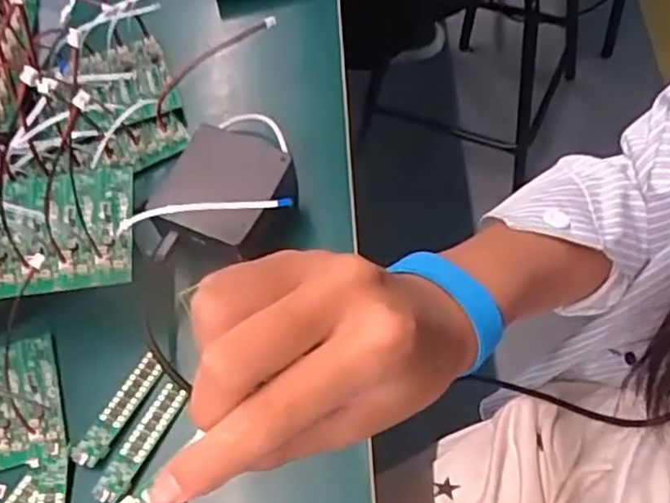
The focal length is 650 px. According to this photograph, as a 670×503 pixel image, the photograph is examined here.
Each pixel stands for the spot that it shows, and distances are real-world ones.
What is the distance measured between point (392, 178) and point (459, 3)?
299 millimetres

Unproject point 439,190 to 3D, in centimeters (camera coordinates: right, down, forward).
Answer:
(19.7, -10.5, 124.8)

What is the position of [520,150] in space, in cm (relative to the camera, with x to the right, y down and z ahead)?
(33.6, -17.2, 121.3)

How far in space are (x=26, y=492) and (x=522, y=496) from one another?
35.8 cm

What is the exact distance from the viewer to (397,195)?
4.094 ft

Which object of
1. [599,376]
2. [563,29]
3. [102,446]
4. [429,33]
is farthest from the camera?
[563,29]

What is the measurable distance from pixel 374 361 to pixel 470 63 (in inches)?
54.76

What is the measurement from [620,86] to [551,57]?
282 millimetres

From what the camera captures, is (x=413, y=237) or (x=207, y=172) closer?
(x=207, y=172)

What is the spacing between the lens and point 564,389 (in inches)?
21.25

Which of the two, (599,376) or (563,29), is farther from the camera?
(563,29)

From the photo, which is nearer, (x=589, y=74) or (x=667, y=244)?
(x=667, y=244)

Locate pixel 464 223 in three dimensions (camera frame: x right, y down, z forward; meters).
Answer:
(0.251, -0.046, 1.275)

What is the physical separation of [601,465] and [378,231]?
83.5 cm

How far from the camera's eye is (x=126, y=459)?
0.381 m

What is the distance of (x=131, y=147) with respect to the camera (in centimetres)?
50.2

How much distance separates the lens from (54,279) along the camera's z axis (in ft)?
1.287

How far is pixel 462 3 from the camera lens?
3.761 ft

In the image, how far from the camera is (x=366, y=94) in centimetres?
136.0

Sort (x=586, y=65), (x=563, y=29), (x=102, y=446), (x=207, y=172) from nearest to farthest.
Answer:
1. (x=102, y=446)
2. (x=207, y=172)
3. (x=563, y=29)
4. (x=586, y=65)

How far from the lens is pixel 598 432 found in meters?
0.493

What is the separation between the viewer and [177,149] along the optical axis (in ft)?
1.665
